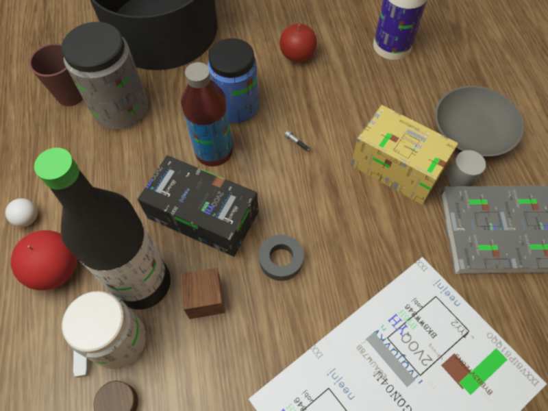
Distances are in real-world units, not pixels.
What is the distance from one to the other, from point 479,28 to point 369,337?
0.590 m

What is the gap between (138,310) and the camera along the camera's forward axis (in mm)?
659

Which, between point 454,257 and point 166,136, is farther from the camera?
point 166,136

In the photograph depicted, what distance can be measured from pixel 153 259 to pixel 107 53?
0.292 m

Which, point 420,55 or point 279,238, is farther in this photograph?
point 420,55

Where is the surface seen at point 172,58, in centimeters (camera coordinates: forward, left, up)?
(82.8, 16.8, 24.2)

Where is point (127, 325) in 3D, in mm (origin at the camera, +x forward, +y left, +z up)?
(564, 165, -135)

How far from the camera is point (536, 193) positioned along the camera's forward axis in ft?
2.324

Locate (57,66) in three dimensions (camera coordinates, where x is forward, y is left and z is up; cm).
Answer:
(79.8, 34.3, 22.0)

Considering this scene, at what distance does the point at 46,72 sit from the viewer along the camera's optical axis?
78.8 cm

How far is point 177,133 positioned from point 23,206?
244 mm

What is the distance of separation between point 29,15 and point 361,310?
77.9 cm

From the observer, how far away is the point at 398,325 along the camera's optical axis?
2.123 feet

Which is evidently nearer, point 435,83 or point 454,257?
point 454,257

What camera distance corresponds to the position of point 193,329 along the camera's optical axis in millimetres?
647

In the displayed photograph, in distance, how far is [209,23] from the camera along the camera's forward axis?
835mm

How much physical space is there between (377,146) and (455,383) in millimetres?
317

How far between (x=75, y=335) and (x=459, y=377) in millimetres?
454

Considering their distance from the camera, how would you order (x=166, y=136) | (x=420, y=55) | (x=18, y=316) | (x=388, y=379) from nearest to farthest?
(x=388, y=379)
(x=18, y=316)
(x=166, y=136)
(x=420, y=55)

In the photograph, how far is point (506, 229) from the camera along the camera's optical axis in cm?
68.3

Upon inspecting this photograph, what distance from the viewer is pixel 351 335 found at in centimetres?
64.2

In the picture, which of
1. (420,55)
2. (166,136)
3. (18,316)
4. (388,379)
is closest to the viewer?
(388,379)

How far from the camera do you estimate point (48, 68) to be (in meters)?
0.788
